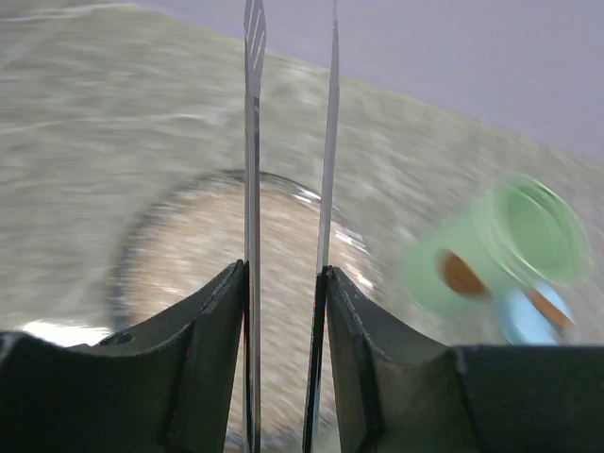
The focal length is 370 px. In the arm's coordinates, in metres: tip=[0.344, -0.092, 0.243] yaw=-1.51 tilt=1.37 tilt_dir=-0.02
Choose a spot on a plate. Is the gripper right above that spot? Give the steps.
Plate: pixel (179, 255)
Going straight down, the gripper lands at: (205, 352)
Gap right in the image ≈ -0.037 m
Gap up in the image ≈ 0.087 m
Image right, in the arm's axes = (cos(yaw), sin(yaw)) = (cos(-1.51), sin(-1.51)) = (0.061, -0.998)
Image up, in the arm's axes = (-sin(yaw), cos(yaw)) = (0.998, 0.061)
Move = gap right × image right + gap up × image up = -0.037 × (0.061, -0.998) + 0.087 × (0.998, 0.061) = (0.085, 0.042) m
Goal = tip + move = (0.344, -0.092) + (0.085, 0.042) = (0.429, -0.050) m
Length of the move = √(0.085² + 0.042²) = 0.095 m
Lined up (within 0.02 m)? 0.095 ≥ 0.02, so no
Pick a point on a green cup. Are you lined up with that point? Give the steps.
Green cup: pixel (500, 245)
Going straight down, the gripper lands at: (205, 352)
Gap right in the image ≈ 0.223 m
Gap up in the image ≈ 0.084 m
Image right, in the arm's axes = (cos(yaw), sin(yaw)) = (cos(-1.51), sin(-1.51)) = (0.061, -0.998)
Image up, in the arm's axes = (-sin(yaw), cos(yaw)) = (0.998, 0.061)
Move = gap right × image right + gap up × image up = 0.223 × (0.061, -0.998) + 0.084 × (0.998, 0.061) = (0.097, -0.217) m
Goal = tip + move = (0.344, -0.092) + (0.097, -0.217) = (0.441, -0.309) m
Length of the move = √(0.097² + (-0.217)²) = 0.238 m
Lined up (within 0.02 m)? 0.238 ≥ 0.02, so no
